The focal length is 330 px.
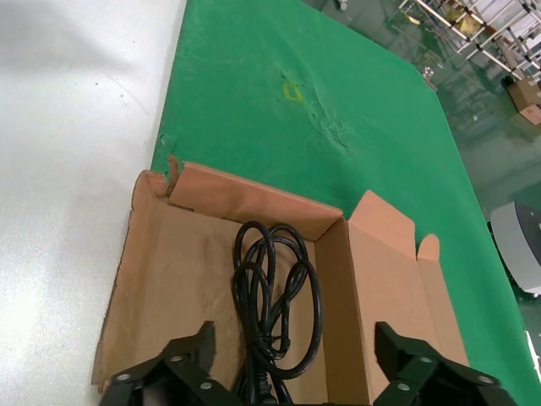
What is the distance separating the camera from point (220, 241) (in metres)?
0.32

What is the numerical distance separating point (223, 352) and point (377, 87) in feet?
1.87

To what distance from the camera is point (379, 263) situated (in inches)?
14.74

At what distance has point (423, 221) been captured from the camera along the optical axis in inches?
20.34

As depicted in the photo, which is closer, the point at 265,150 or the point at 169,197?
the point at 169,197

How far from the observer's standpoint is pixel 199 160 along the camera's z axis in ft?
1.18

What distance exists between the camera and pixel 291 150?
436mm

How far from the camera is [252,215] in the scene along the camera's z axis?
0.34m

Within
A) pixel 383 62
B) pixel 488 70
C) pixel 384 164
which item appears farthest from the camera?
pixel 488 70

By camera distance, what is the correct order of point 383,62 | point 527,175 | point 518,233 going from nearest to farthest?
1. point 383,62
2. point 518,233
3. point 527,175

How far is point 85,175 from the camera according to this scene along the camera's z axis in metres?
0.29

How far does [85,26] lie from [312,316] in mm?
409

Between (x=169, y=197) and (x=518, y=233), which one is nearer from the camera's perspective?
(x=169, y=197)

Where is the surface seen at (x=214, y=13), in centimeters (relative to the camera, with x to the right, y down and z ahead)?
(-8.9, -29.3, 50.3)

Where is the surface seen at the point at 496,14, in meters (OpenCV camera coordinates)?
(2.548, -2.162, 3.722)

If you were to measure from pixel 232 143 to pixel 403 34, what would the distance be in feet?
12.14

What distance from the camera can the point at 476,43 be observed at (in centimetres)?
402.6

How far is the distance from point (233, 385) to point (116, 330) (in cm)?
11.1

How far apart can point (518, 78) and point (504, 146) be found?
167.5 centimetres

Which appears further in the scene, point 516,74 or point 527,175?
point 516,74

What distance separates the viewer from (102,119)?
0.33m

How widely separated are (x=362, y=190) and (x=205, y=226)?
0.797 feet

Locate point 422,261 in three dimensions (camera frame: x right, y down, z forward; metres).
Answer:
(0.212, 0.080, 0.466)
